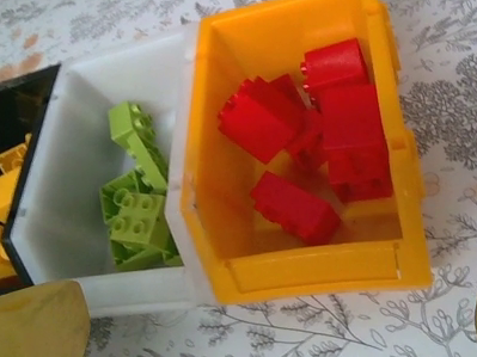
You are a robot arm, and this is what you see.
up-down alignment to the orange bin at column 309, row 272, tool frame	down 106 millimeters
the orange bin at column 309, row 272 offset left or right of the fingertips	right 17 millimeters
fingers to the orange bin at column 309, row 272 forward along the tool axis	121 millimeters
